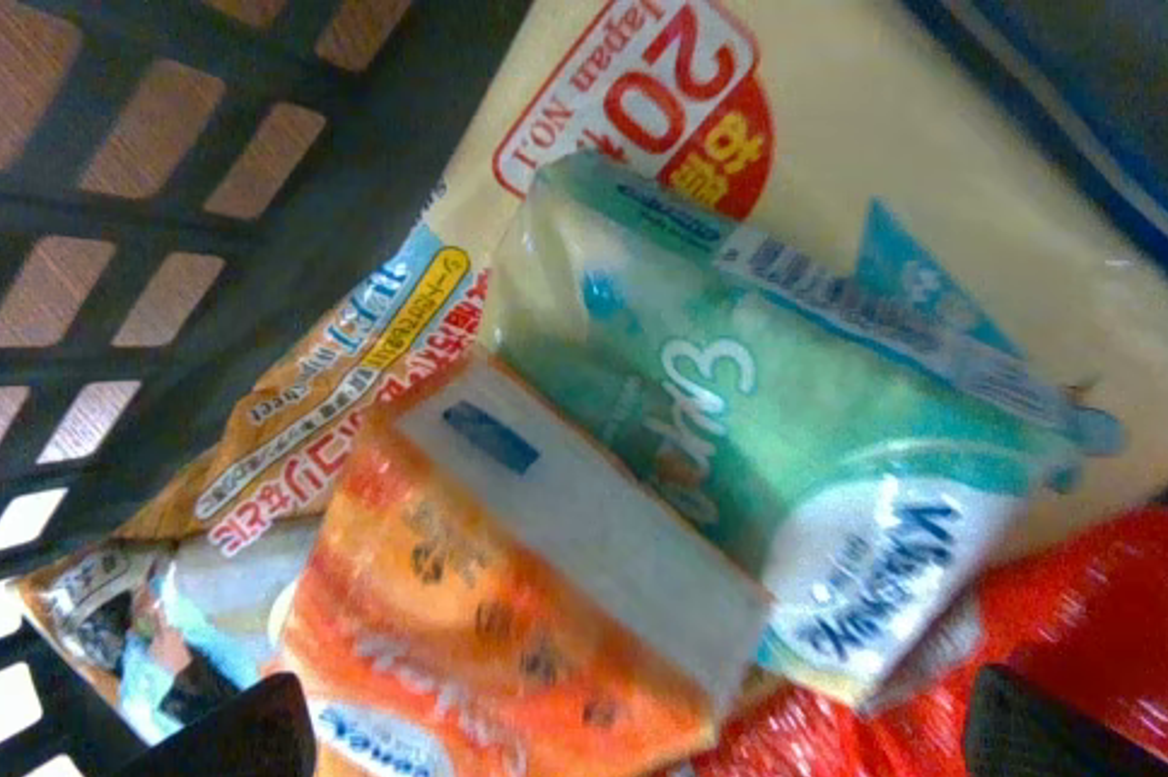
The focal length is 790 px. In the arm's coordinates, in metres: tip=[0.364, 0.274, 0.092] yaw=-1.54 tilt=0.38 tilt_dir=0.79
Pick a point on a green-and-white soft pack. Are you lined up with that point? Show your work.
Green-and-white soft pack: pixel (838, 435)
Spot straight below the gripper: (636, 712)
Gap right in the picture ≈ 0.022 m
Gap up in the picture ≈ 0.033 m
Picture right, in the arm's axes = (cos(yaw), sin(yaw)) = (cos(-1.54), sin(-1.54)) = (0.031, -1.000)
Picture up, in the arm's axes = (-sin(yaw), cos(yaw)) = (1.000, 0.031)
Move = gap right × picture right + gap up × picture up = 0.022 × (0.031, -1.000) + 0.033 × (1.000, 0.031) = (0.034, -0.021) m
Goal = tip + move = (0.364, 0.274) + (0.034, -0.021) = (0.398, 0.253) m
Distance to move = √(0.034² + (-0.021)²) = 0.040 m
Lined up (within 0.02 m)? 0.040 ≥ 0.02, so no
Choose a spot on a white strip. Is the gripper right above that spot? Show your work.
White strip: pixel (590, 536)
Spot straight below the gripper: (636, 712)
Gap right in the picture ≈ -0.005 m
Gap up in the picture ≈ 0.022 m
Picture right, in the arm's axes = (cos(yaw), sin(yaw)) = (cos(-1.54), sin(-1.54)) = (0.031, -1.000)
Picture up, in the arm's axes = (-sin(yaw), cos(yaw)) = (1.000, 0.031)
Move = gap right × picture right + gap up × picture up = -0.005 × (0.031, -1.000) + 0.022 × (1.000, 0.031) = (0.022, 0.006) m
Goal = tip + move = (0.364, 0.274) + (0.022, 0.006) = (0.386, 0.280) m
Distance to move = √(0.022² + 0.006²) = 0.023 m
Lined up (within 0.02 m)? 0.023 ≥ 0.02, so no
